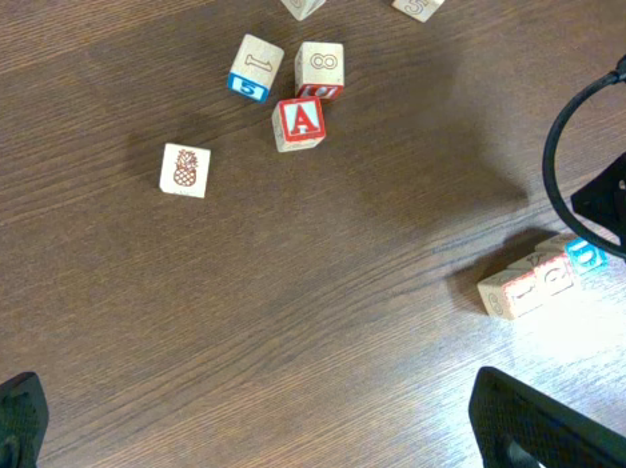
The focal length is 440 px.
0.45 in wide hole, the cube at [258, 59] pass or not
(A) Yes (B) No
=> B
